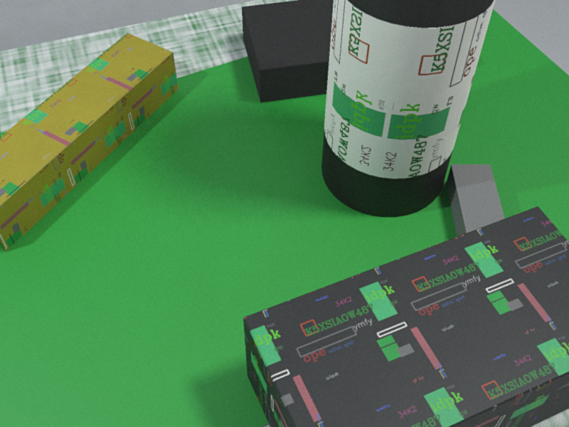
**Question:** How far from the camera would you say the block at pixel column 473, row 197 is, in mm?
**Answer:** 465 mm

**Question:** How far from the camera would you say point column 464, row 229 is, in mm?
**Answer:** 452 mm

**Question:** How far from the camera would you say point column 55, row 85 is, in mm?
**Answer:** 561 mm

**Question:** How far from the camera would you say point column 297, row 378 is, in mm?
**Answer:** 332 mm

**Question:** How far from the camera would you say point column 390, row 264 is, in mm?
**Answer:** 373 mm

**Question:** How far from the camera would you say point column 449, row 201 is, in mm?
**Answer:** 488 mm

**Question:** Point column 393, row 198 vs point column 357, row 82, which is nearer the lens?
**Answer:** point column 357, row 82

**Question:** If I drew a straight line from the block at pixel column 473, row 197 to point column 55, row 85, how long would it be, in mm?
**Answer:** 335 mm

